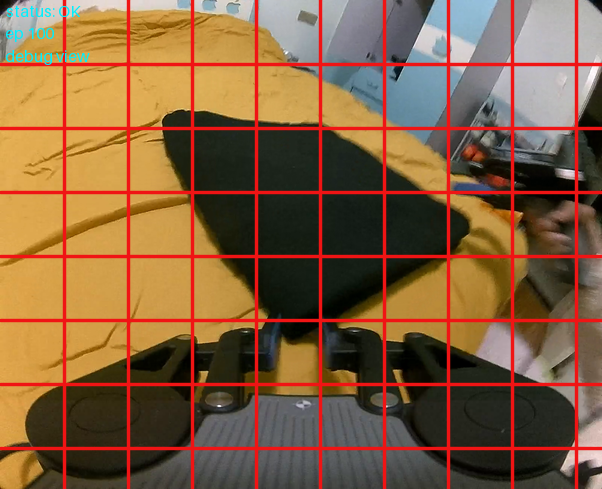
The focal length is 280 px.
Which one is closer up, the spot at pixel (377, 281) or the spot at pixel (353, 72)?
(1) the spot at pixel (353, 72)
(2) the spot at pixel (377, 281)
2
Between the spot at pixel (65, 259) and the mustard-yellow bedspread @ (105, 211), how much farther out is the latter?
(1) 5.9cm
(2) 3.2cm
1
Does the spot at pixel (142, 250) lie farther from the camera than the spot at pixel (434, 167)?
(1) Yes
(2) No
2
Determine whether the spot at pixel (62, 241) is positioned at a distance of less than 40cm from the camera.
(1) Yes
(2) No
1
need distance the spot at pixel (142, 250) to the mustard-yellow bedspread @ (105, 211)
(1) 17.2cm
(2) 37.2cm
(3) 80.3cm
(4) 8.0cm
4
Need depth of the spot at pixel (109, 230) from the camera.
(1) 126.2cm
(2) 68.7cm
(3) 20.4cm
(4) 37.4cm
3
